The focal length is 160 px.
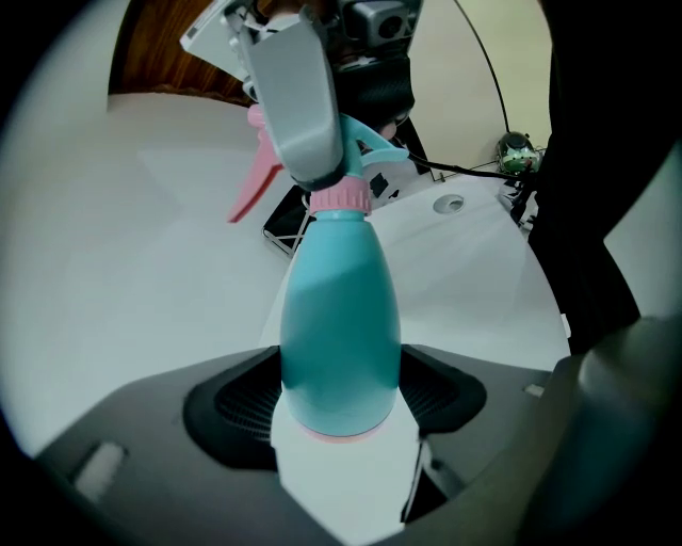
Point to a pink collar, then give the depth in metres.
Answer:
(339, 196), 0.065 metres

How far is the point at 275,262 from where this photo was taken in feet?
4.048

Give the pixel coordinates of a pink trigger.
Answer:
(253, 178)

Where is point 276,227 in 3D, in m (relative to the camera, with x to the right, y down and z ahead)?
(-0.474, -0.304, 1.118)

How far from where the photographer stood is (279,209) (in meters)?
1.312

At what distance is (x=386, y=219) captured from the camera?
37.3 centimetres

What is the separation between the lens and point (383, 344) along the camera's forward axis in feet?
0.216

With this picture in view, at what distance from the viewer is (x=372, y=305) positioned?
0.065 metres

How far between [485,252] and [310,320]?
24.7 centimetres

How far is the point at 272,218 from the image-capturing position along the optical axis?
4.027 ft

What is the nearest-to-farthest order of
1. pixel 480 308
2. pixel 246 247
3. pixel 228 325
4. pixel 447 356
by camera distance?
pixel 447 356
pixel 480 308
pixel 228 325
pixel 246 247

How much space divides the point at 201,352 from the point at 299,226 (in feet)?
3.259

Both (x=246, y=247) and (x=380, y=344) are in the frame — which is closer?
(x=380, y=344)

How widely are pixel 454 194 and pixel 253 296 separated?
3.883 feet

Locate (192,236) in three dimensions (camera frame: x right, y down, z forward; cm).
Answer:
(-91.5, -20.2, 77.5)

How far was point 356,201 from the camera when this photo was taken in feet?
0.216

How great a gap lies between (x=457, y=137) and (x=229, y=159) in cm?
191.4

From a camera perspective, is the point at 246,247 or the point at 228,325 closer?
the point at 228,325

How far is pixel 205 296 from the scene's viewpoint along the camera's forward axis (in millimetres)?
781
